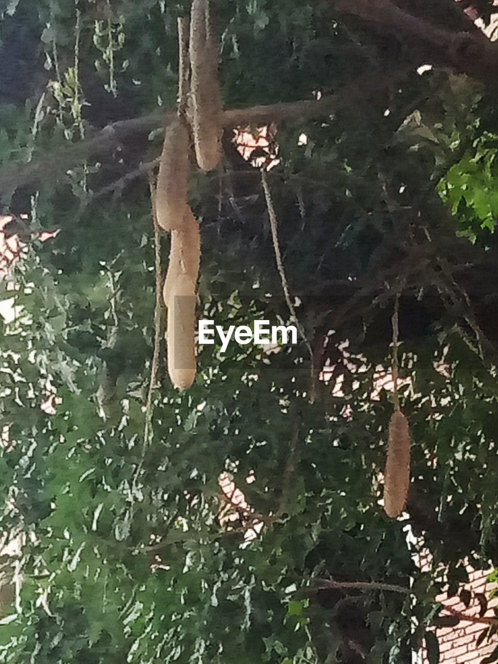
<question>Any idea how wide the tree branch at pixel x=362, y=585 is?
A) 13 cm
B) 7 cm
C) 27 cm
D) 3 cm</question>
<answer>D</answer>
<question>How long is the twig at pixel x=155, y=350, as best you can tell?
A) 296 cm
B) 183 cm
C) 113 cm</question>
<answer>C</answer>
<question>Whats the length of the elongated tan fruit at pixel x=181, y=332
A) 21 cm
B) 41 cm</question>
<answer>B</answer>
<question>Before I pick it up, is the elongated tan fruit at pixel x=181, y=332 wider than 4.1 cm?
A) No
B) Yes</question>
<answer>B</answer>
